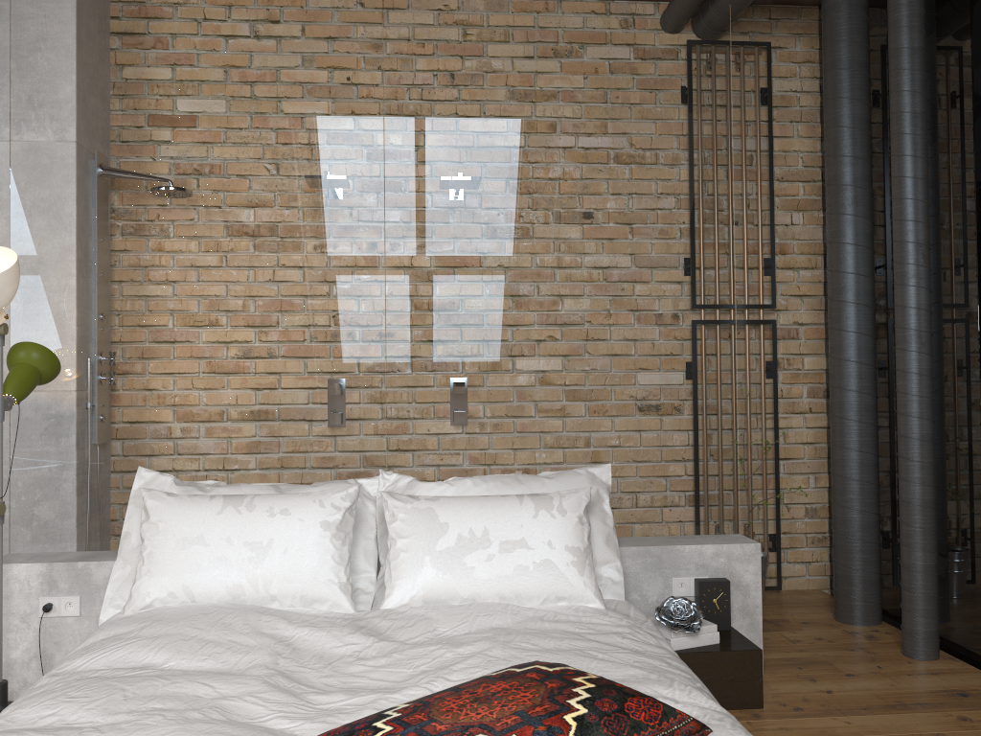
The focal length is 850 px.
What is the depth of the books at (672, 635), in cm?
299.1
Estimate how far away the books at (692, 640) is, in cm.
299.0
